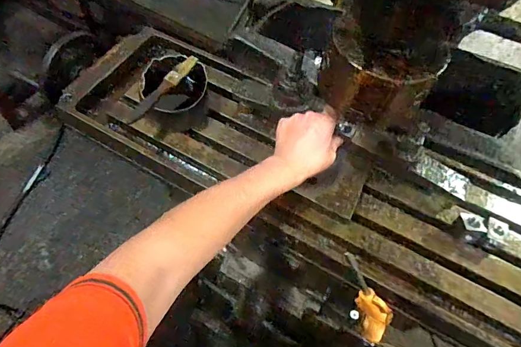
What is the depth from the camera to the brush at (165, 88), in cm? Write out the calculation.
Opposite edges: (125, 123), (195, 57)
Actual span parallel to the image plane ≈ 14.6 cm
Apparent span = √((195 − 125)² + (123 − 57)²) = 96 px
Focal length ≈ 370 px
Distance from the camera = focal length × actual span ÷ apparent span = 370 × 14.6 ÷ 96 = 56.3 cm
